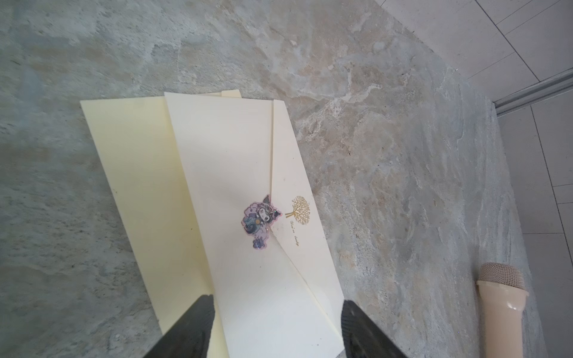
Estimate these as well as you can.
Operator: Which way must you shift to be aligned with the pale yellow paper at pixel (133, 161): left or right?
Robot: My answer: left.
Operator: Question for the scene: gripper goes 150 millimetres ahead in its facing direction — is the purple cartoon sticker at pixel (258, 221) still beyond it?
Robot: No
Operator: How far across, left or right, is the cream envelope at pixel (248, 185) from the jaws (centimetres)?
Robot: Looks like 2.2 centimetres left.
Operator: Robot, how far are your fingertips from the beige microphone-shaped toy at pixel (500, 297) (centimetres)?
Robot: 36.8 centimetres, roughly.
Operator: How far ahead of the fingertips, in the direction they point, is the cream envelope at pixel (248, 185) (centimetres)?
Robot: About 9.0 centimetres, forward only.
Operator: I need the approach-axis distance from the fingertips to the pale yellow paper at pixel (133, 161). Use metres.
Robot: 0.066 metres.
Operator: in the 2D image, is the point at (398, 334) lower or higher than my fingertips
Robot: In the 2D image, the point at (398, 334) appears lower than the fingertips.
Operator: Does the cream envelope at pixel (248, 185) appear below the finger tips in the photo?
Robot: No.
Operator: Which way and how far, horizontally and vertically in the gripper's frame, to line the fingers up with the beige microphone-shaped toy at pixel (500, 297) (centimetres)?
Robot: Shift 31.1 centimetres right and 15.7 centimetres down.
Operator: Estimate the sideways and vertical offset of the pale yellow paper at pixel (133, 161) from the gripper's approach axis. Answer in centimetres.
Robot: Move 9.3 centimetres left and 4.4 centimetres up.
